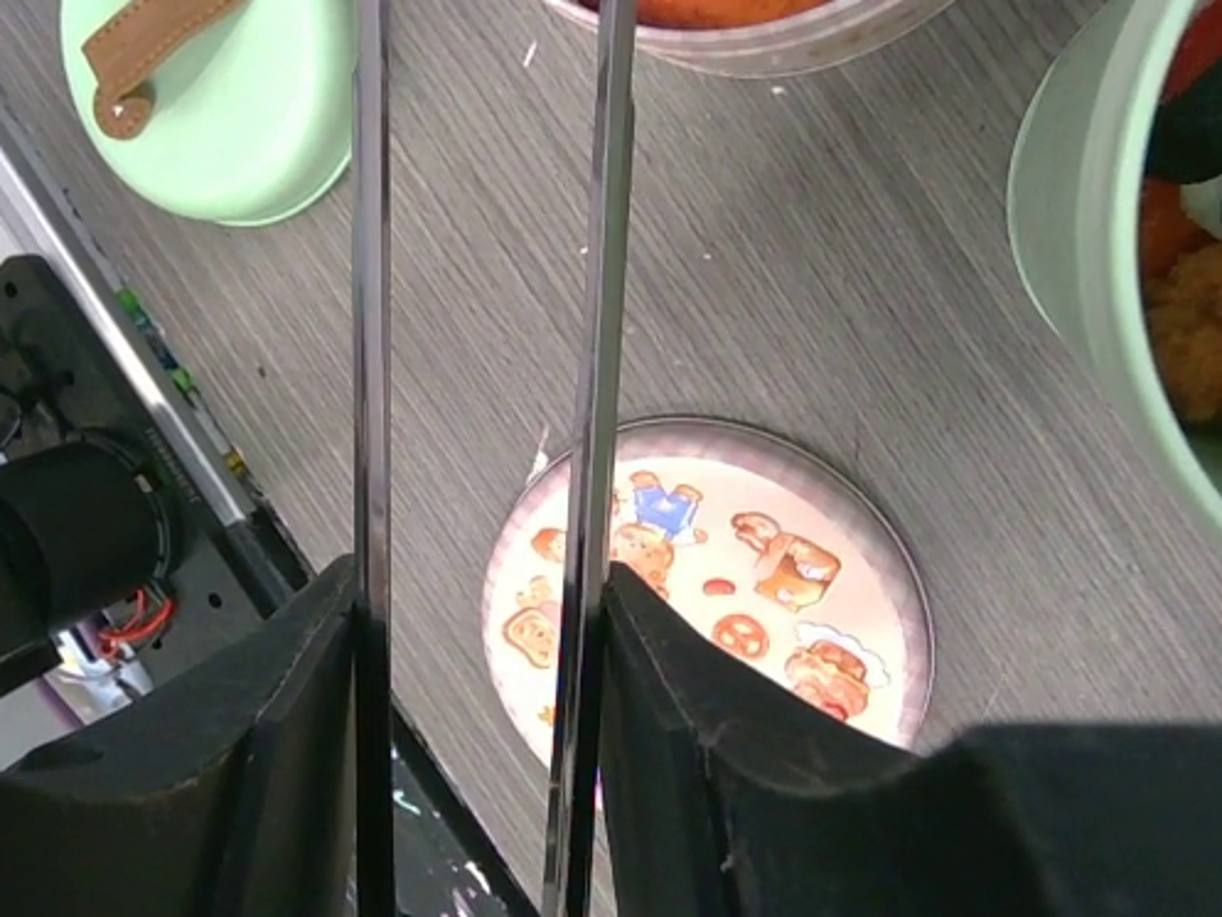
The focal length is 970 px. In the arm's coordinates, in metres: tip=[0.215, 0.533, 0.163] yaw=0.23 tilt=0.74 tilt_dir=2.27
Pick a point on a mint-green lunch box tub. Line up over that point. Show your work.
Mint-green lunch box tub: at (1100, 183)
Where the gripper would land: (676, 425)
Offset right in the image ~ 0.076 m
Offset up in the image ~ 0.057 m
Image right, in the arm's axes = (cos(yaw), sin(yaw)) = (cos(0.23), sin(0.23)) = (0.974, 0.228)
Image up, in the arm's axes = (-sin(yaw), cos(yaw)) = (-0.228, 0.974)
Move = offset right * image right + offset up * image up = 0.076 * (0.974, 0.228) + 0.057 * (-0.228, 0.974) = (0.061, 0.073) m
Target = tip + move = (0.215, 0.533) + (0.061, 0.073) = (0.276, 0.606) m
Distance to move = sqrt(0.061**2 + 0.073**2) = 0.095 m
Already lined up (within 0.02 m)? 0.095 >= 0.02, so no
